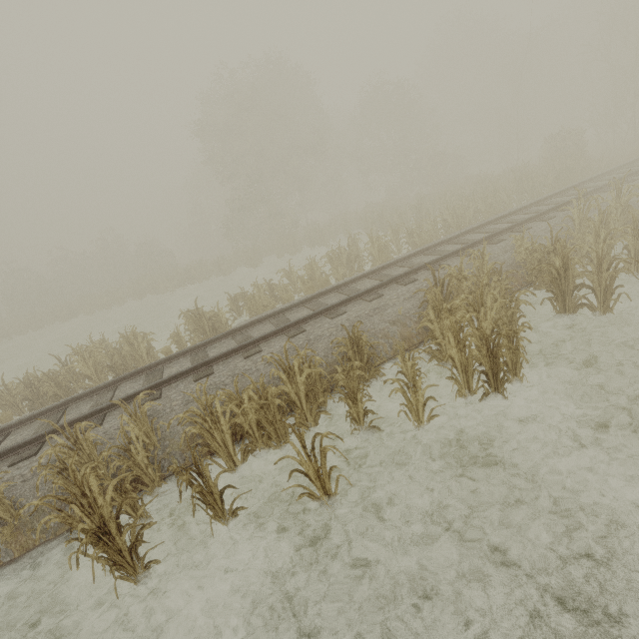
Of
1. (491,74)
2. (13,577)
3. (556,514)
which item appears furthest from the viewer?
(491,74)

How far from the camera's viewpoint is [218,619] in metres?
3.74

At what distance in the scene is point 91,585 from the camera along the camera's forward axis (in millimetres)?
4641

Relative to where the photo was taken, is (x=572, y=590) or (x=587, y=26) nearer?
(x=572, y=590)

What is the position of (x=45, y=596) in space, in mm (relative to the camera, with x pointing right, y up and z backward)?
(-4018, -4062, -4684)

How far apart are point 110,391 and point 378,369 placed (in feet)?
22.4

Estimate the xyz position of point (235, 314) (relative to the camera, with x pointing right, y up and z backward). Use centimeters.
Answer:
(-392, 26, -1484)

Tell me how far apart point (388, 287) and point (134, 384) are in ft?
24.5

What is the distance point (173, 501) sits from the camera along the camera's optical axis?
5.56m

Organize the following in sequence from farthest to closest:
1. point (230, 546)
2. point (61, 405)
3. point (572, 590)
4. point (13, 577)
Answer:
point (61, 405)
point (13, 577)
point (230, 546)
point (572, 590)

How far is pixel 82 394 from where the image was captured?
8.21m

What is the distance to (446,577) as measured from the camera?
136 inches

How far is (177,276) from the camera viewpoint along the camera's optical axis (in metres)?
27.2

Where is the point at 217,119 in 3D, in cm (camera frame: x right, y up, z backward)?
(-906, 1773, -2830)

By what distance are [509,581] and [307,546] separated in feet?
7.66

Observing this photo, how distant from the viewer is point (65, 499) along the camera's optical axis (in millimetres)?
3934

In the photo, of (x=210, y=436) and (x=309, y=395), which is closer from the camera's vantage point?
(x=210, y=436)

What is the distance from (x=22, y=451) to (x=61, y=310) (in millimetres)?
29008

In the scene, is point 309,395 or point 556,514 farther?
point 309,395

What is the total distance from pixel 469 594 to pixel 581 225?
10.2 metres

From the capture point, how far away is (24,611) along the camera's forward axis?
4562 millimetres

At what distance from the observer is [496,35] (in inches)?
1355
